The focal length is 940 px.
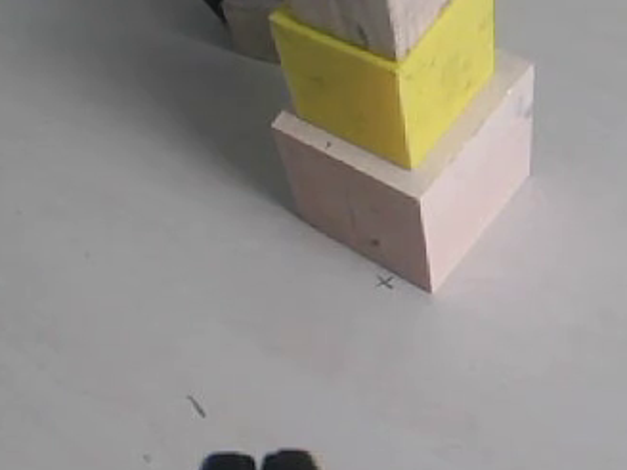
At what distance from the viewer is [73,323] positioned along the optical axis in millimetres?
473

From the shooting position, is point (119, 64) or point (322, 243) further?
point (119, 64)

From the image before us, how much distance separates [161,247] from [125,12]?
0.180 meters

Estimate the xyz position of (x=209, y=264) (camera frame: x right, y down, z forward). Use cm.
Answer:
(-5.3, 1.5, 47.9)

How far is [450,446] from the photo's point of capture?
409 millimetres

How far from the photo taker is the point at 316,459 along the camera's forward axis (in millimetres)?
415

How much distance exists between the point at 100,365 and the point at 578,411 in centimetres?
22.3

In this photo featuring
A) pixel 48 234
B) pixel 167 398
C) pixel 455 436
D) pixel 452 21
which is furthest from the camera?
pixel 48 234

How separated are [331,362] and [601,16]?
0.801 feet

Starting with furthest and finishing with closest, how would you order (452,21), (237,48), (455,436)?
(237,48) > (455,436) > (452,21)

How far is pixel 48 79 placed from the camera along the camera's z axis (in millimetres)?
568

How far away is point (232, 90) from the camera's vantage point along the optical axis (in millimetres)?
538

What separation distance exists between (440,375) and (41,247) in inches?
8.87

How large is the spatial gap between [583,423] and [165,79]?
0.301 metres

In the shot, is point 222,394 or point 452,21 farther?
point 222,394

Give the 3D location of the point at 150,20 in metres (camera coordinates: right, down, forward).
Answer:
(-0.101, -0.133, 0.579)

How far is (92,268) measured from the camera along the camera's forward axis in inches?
19.27

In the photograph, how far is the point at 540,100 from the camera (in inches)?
19.70

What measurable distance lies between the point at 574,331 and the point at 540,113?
0.410 ft

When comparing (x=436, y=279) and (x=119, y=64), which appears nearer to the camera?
(x=436, y=279)

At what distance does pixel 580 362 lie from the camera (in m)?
0.420

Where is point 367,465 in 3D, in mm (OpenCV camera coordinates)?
(24, 100, 410)

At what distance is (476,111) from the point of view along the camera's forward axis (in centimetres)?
39.5
